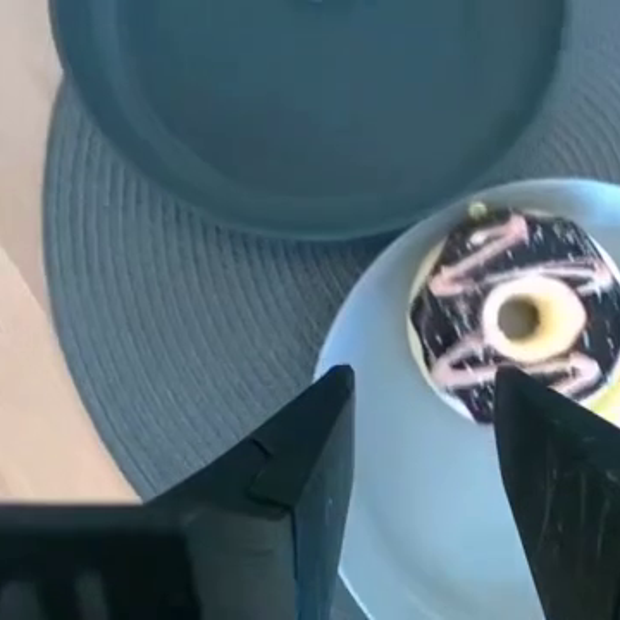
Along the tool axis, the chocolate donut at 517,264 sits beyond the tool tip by 4 inches.
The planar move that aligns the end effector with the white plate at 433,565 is 0 inches right and 4 inches down.
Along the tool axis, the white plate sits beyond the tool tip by 3 inches.
